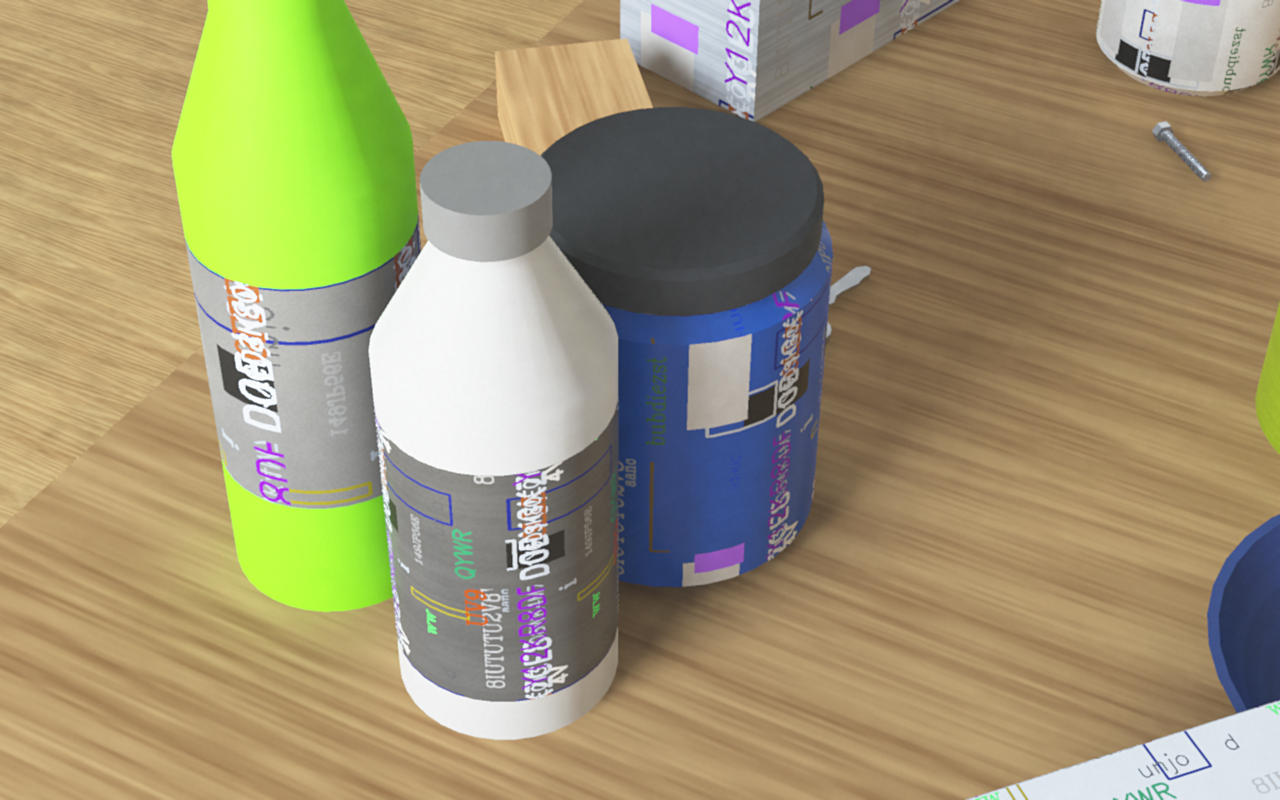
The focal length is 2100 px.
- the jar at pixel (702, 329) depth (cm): 53.9
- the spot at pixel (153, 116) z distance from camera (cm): 210.5
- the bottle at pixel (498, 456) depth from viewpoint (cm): 49.4
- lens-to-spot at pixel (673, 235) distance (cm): 54.1
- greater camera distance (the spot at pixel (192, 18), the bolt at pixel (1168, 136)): spot at pixel (192, 18)
